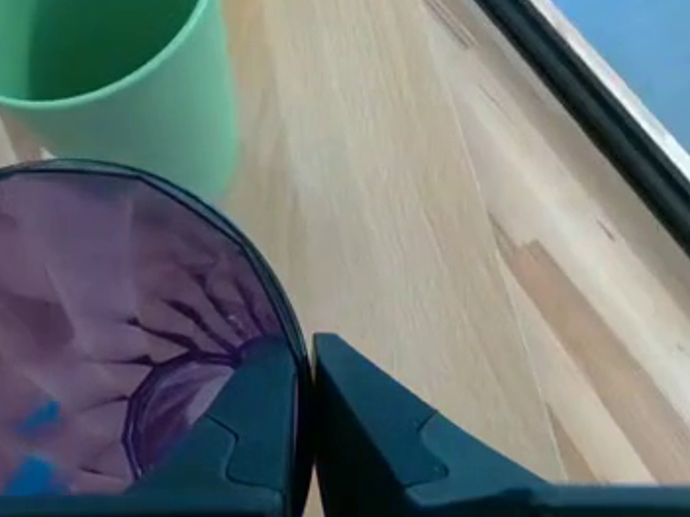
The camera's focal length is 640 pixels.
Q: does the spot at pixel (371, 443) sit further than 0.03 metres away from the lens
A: Yep.
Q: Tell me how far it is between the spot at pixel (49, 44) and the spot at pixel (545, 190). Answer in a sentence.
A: Measured in 3D, the distance from the spot at pixel (49, 44) to the spot at pixel (545, 190) is 0.328 metres.
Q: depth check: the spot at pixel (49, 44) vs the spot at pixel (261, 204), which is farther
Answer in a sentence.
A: In terms of distance to the camera, between the spot at pixel (49, 44) and the spot at pixel (261, 204) the larger belongs to the spot at pixel (261, 204).
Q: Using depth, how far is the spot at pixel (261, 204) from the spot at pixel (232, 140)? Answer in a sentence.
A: A string stretched from the spot at pixel (261, 204) to the spot at pixel (232, 140) would measure 0.032 metres.
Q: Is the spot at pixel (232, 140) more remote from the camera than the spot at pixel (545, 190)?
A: Nope.
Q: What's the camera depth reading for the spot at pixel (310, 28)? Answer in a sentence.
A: Looking through the camera, the spot at pixel (310, 28) is about 0.311 metres away.
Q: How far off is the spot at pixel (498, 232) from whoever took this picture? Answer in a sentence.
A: Relative to the camera, the spot at pixel (498, 232) sits at a depth of 0.436 metres.
